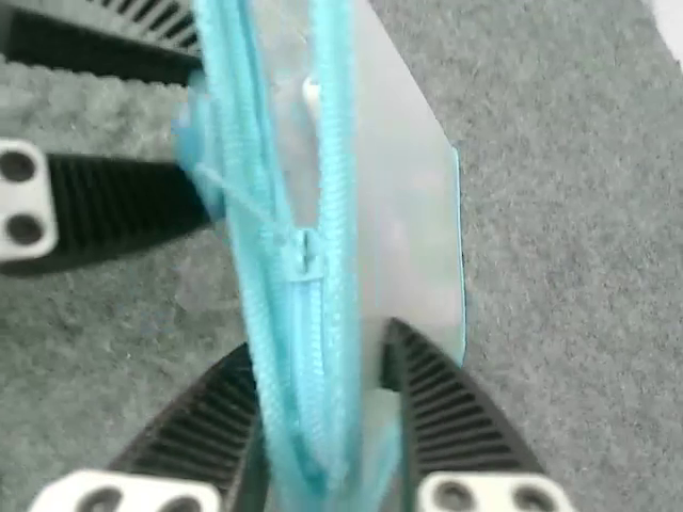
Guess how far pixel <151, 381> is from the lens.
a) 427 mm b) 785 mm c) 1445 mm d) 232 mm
d

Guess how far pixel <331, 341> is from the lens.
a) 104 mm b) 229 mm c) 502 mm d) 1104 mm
a

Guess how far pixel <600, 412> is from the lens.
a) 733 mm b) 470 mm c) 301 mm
c

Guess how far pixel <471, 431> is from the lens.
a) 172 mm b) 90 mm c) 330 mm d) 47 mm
b

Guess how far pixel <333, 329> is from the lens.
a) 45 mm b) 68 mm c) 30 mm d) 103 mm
d

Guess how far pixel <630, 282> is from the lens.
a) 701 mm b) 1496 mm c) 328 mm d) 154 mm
c

